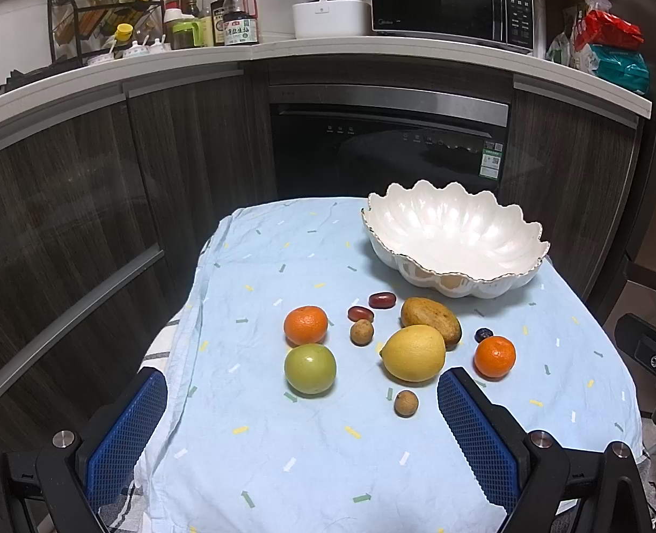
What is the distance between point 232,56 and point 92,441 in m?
0.812

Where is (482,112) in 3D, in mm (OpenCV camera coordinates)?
(334, -326, 591)

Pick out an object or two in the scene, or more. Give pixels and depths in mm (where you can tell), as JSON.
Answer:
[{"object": "brownish mango", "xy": [431, 320]}, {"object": "green apple", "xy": [310, 369], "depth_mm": 278}, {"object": "built-in dishwasher", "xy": [387, 142], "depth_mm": 726}, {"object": "dark blueberry", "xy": [483, 335]}, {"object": "microwave", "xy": [451, 0]}, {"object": "white scalloped bowl", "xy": [454, 239], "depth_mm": 523}]

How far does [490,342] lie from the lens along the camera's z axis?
1.000ft

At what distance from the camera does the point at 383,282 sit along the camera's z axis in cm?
44.3

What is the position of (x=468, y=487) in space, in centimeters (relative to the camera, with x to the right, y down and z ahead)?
(11.9, 17.8, 20.8)

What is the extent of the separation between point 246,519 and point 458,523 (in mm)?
165

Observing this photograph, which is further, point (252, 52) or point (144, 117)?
point (252, 52)

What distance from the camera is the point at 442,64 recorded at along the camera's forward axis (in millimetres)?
571

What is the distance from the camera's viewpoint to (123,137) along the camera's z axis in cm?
48.0

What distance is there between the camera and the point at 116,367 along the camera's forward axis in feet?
1.872

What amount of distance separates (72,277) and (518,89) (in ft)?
3.052

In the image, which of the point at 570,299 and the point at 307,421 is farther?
the point at 570,299

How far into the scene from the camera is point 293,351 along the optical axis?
0.289 metres

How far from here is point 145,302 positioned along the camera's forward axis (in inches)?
24.70

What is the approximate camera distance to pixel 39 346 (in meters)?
0.392

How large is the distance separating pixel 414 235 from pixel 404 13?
0.638 m

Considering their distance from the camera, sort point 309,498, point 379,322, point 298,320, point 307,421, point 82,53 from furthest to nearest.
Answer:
point 82,53 > point 379,322 > point 298,320 > point 307,421 > point 309,498
